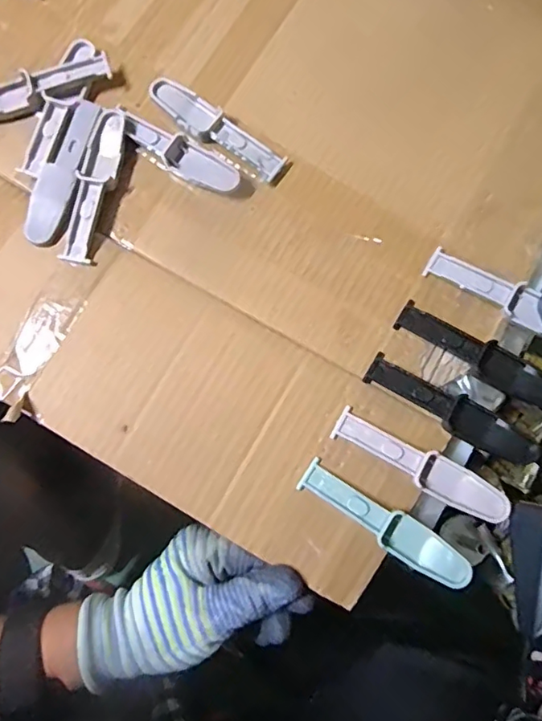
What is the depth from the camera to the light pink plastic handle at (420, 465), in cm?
29.7
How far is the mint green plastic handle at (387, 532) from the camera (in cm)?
29.4
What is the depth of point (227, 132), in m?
0.343
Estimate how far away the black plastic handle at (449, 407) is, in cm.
30.5
